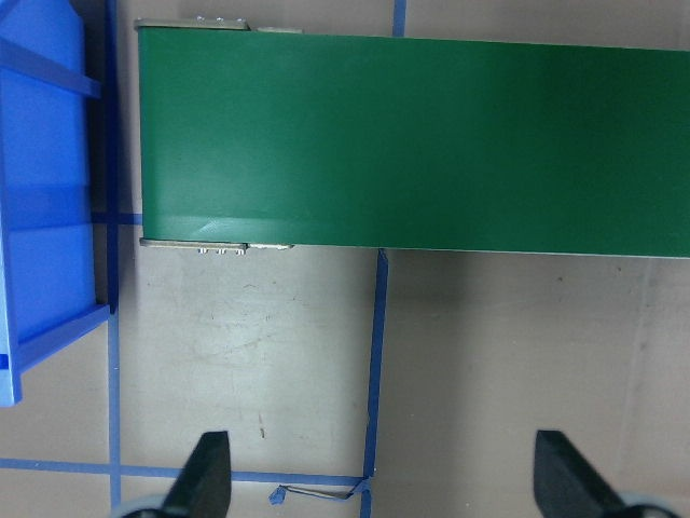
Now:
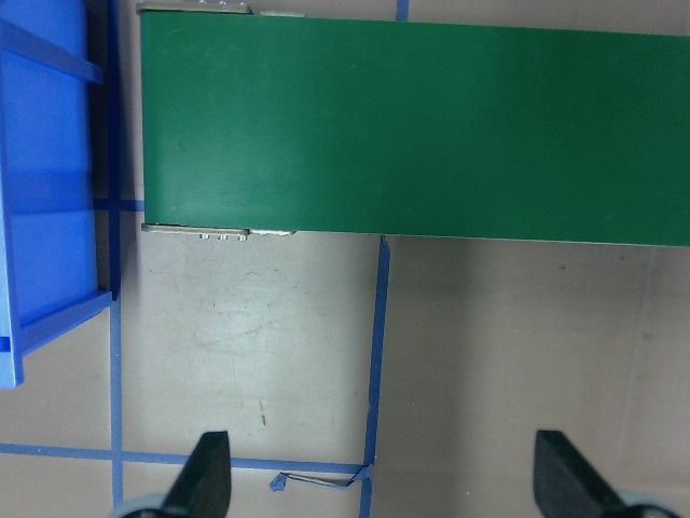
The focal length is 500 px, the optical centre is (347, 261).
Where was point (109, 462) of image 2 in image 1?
[107, 476]
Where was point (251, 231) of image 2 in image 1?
[250, 245]
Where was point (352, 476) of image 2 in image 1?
[351, 488]
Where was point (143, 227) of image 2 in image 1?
[142, 241]
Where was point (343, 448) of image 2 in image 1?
[342, 460]
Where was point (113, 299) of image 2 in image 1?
[111, 313]
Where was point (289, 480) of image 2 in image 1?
[288, 493]
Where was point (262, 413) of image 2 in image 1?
[261, 426]
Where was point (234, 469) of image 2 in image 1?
[233, 483]
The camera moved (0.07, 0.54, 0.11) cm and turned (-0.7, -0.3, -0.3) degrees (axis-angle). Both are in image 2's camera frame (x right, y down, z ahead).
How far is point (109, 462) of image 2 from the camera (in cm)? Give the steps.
Same point in image 1: (107, 476)
Lens distortion: small
With the camera's turn undone = (107, 476) rotated by (0.7, 0.3, 0.3) degrees = (110, 467)
Shift in y = 467 − 462 = 5 px, too small to triangulate
Depth by eye ≈ 47.6 cm
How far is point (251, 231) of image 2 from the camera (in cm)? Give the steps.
Same point in image 1: (250, 245)
Lens distortion: small
With the camera's turn undone = (250, 245) rotated by (0.7, 0.3, 0.3) degrees = (253, 238)
Shift in y = 238 − 231 = 7 px, too small to triangulate
Depth by eye ≈ 37.5 cm
